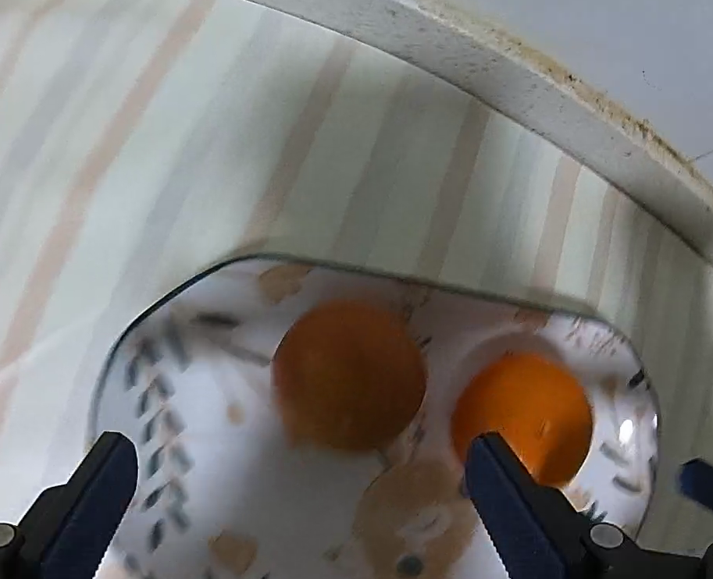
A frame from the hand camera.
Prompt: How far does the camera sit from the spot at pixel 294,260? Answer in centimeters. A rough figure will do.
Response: About 18 centimeters.

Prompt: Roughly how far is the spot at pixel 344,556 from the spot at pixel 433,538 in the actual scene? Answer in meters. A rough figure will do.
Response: About 0.04 meters.

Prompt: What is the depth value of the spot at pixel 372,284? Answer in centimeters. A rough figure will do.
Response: About 19 centimeters.

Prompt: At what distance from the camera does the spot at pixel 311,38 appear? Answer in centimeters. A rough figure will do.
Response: About 23 centimeters.

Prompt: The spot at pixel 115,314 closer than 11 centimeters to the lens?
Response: No.

